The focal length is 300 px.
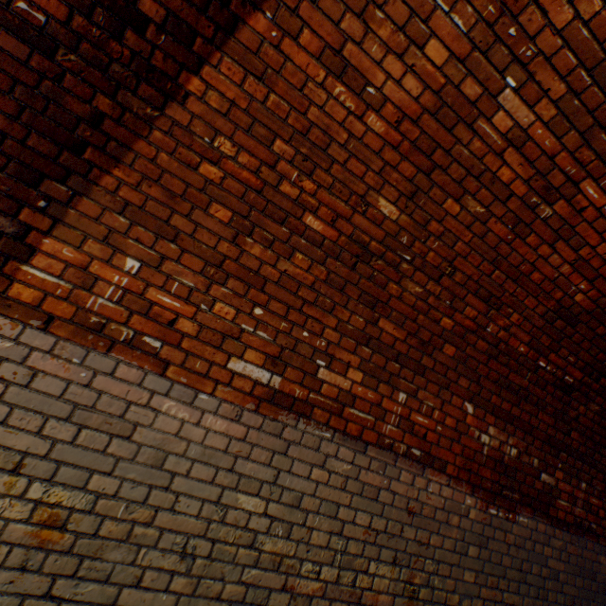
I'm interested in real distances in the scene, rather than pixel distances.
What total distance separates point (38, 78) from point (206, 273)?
4.31ft

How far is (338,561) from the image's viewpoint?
210 centimetres

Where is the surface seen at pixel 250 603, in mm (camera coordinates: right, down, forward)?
(-317, 1812, 1826)

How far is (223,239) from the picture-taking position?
1.98 metres

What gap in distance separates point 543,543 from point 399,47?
4481 millimetres

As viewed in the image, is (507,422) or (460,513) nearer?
(460,513)

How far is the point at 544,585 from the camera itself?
296 cm

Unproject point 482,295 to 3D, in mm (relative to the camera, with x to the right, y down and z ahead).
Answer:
(1557, -62, 2629)

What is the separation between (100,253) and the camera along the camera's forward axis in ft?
5.65

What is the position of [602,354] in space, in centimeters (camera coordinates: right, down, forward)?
(309, 53, 313)

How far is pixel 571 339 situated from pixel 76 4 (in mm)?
4496

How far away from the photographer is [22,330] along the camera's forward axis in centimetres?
155

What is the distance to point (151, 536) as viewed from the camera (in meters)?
1.66

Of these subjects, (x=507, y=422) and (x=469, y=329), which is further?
(x=507, y=422)

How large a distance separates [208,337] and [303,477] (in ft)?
3.80

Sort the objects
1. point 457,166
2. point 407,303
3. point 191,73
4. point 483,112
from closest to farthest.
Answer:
point 191,73, point 483,112, point 457,166, point 407,303

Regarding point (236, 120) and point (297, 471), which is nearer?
point (236, 120)

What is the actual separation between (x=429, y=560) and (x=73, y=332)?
3047mm

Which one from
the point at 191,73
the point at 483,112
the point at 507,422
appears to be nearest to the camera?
the point at 191,73

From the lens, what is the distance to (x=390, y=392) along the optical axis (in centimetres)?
245

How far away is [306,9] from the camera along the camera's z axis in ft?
5.48

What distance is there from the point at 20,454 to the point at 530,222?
3.56 meters

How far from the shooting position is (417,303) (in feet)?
8.21
